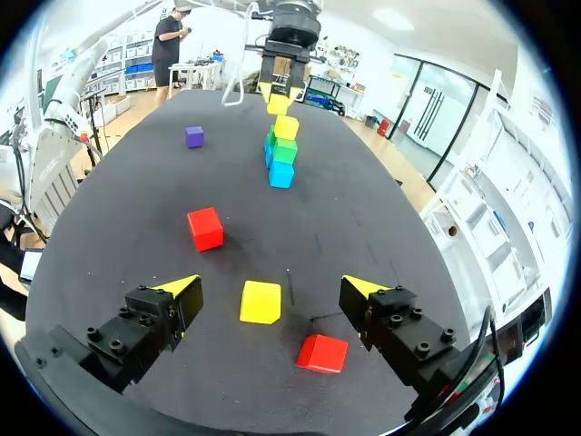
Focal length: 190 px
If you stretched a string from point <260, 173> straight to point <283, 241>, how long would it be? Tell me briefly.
132 millimetres
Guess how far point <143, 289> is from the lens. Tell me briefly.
Estimated at 63 millimetres.
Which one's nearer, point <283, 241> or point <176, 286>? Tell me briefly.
The closer one is point <176, 286>.
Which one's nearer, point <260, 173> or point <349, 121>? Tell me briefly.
Point <260, 173> is the nearer one.
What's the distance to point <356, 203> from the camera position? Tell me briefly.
Maybe 311 millimetres.
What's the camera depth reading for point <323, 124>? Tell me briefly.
It's roughly 576 millimetres from the lens.
